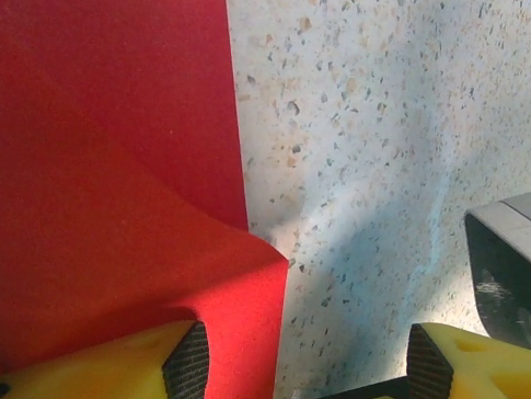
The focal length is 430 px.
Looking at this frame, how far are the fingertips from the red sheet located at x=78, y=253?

50 millimeters

